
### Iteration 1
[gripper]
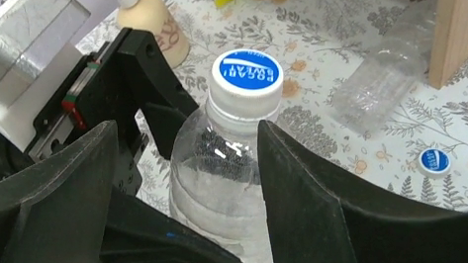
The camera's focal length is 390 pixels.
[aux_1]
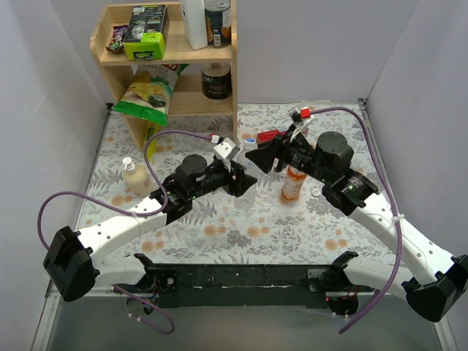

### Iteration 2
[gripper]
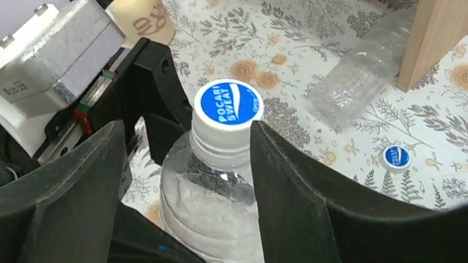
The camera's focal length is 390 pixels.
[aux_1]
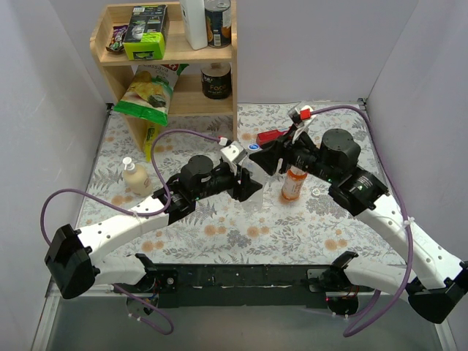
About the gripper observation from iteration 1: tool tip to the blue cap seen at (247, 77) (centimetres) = 3
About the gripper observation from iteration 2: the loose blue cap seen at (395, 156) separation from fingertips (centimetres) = 38
